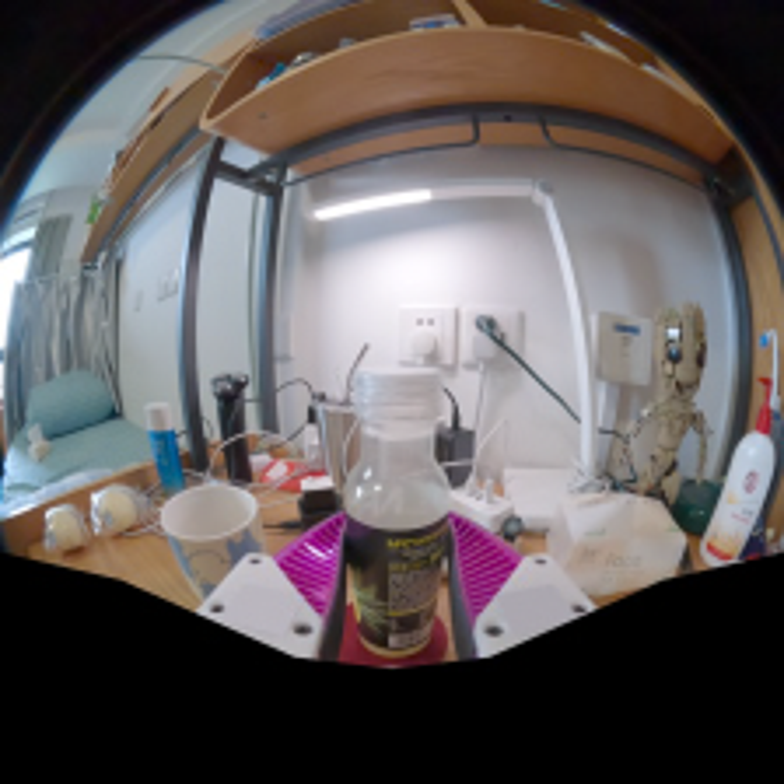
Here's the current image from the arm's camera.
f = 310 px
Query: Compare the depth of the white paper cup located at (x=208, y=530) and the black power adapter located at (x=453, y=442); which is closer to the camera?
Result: The white paper cup.
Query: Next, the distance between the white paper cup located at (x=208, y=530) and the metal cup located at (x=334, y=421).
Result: 7.3 inches.
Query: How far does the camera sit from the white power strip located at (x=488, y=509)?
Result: 11.5 inches.
